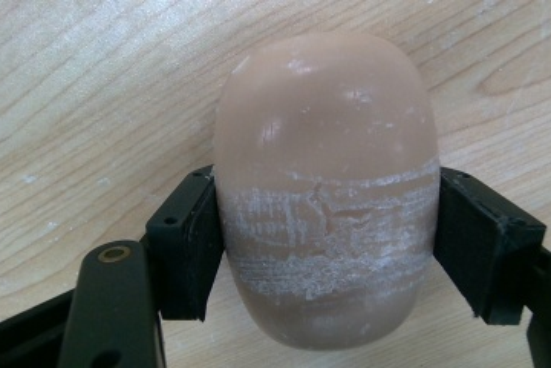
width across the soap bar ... 2 inches
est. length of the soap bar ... 3 inches
